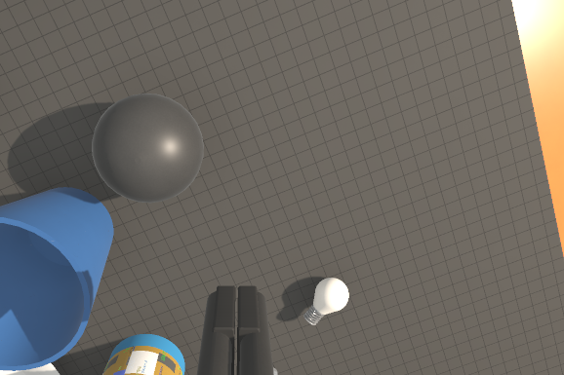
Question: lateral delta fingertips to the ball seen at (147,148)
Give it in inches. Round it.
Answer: left by 2in

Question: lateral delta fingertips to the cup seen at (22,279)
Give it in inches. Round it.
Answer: left by 6in

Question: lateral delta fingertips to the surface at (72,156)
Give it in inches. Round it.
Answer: left by 4in

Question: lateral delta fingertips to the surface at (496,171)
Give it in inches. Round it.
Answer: right by 7in

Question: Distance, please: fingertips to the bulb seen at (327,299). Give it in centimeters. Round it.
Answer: roughly 16cm

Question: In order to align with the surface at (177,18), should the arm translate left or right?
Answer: left

